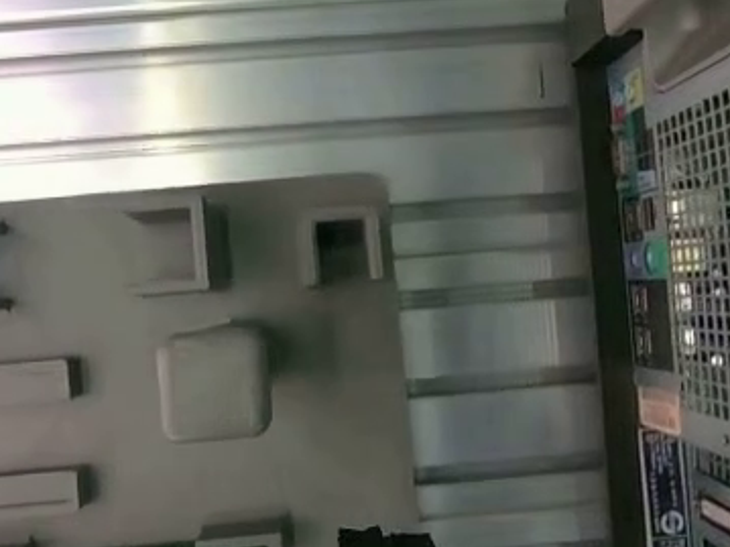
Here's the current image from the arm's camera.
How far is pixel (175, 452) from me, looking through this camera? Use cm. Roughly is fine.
35 centimeters

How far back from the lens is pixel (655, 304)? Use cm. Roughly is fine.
33 centimeters

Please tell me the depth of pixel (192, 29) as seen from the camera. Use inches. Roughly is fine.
14 inches

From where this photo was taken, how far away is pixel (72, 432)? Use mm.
346 millimeters

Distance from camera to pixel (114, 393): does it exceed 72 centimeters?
no

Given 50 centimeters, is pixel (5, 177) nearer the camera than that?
yes

